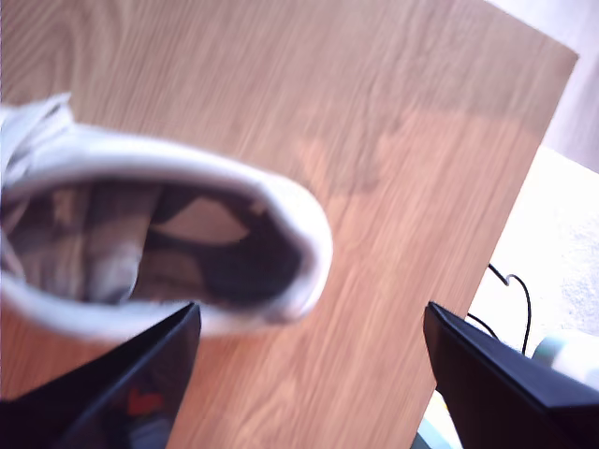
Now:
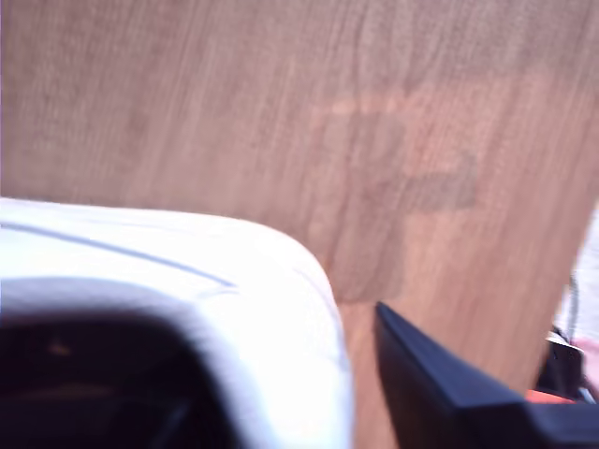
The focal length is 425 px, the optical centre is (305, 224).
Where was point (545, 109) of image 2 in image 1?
[479, 153]
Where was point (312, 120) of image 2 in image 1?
[335, 144]
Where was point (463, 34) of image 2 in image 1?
[431, 103]
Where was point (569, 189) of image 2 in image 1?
[492, 204]
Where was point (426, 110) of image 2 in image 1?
[405, 146]
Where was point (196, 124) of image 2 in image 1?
[266, 140]
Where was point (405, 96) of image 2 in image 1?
[393, 136]
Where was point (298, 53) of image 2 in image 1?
[330, 105]
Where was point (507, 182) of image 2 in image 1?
[452, 195]
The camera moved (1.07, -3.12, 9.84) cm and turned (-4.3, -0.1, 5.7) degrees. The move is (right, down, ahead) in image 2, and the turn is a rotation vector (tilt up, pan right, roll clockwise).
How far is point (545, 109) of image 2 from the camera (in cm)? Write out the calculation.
Same point in image 1: (479, 153)
Lens distortion: small
With the camera's turn undone = (479, 153) rotated by (4.3, 0.1, -5.7) degrees = (473, 102)
Parallax in x = 473 − 545 = -72 px
Pixels from centre = 473 − 305 = 168 px
Depth = (focal length × move right − pixels from centre × move ahead) ÷ parallax = (425 × 1.07 − 168 × 9.84) ÷ (-72) = (454.75 − 1653.12) ÷ (-72) = -1198.37 ÷ (-72) = 16.6 cm
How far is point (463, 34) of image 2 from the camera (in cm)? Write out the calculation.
Same point in image 1: (431, 103)
Lens distortion: small
With the camera's turn undone = (431, 103) rotated by (4.3, 0.1, -5.7) degrees = (420, 55)
Parallax in x = 420 − 463 = -43 px
Pixels from centre = 420 − 305 = 115 px
Depth = (focal length × move right − pixels from centre × move ahead) ÷ parallax = (425 × 1.07 − 115 × 9.84) ÷ (-43) = (454.75 − 1131.6) ÷ (-43) = -676.85 ÷ (-43) = 15.7 cm
